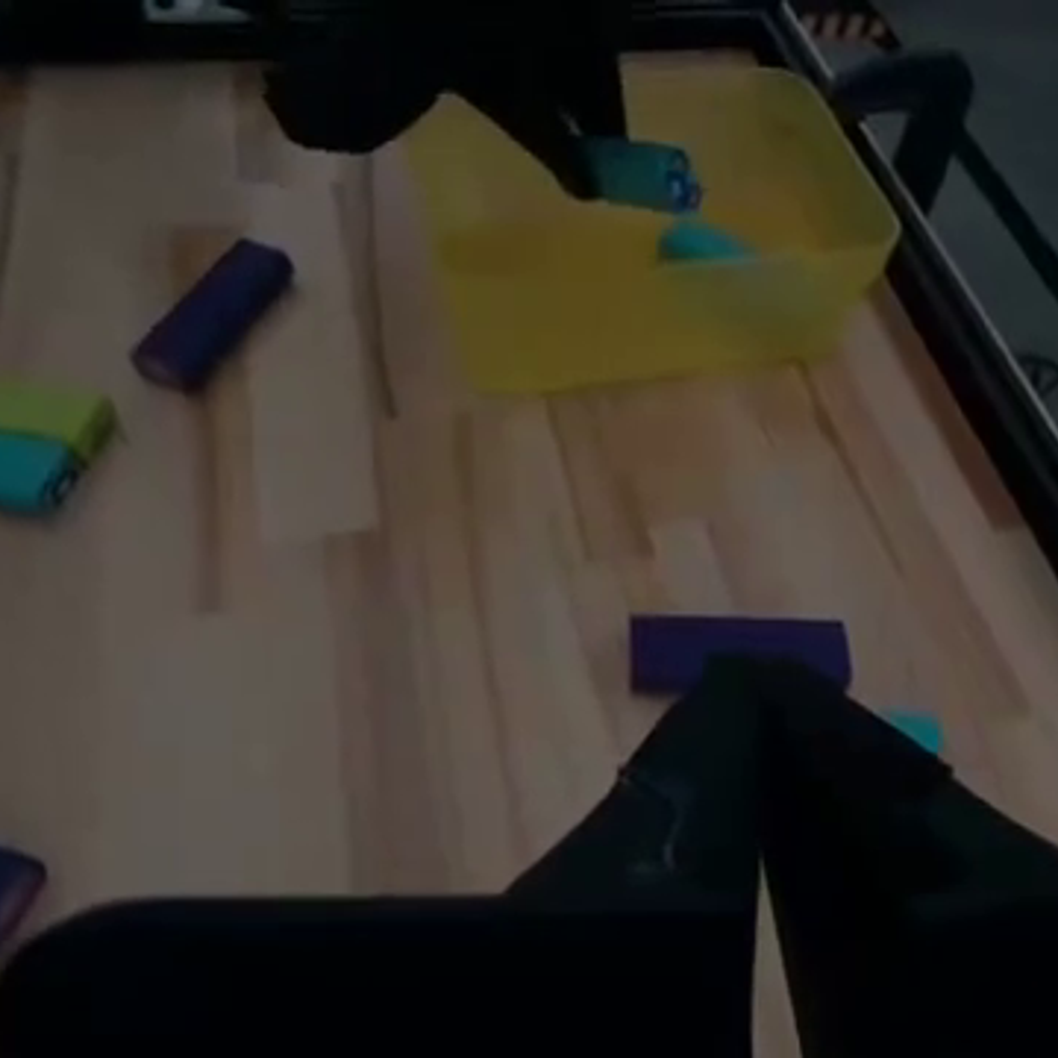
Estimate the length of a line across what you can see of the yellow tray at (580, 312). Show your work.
Physical size ≈ 19.1 cm
Edges: (437, 255), (876, 190)
Size in the image = √((876 − 437)² + (255 − 190)²) = 444 px
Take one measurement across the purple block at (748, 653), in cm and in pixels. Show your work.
Physical size ≈ 7.4 cm
Edges: (630, 653), (847, 653)
Size in the image = 847 − 630 = 217 px
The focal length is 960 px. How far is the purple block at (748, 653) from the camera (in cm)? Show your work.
Distance from the camera = focal length × physical size / size in the image = 960 × 7.4 / 217 = 32.7 cm
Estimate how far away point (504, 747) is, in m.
0.306
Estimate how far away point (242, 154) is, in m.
0.452
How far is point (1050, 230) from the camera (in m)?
1.895
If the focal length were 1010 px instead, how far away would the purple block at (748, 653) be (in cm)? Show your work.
Distance from the camera = focal length × physical size / size in the image = 1010 × 7.4 / 217 = 34.4 cm
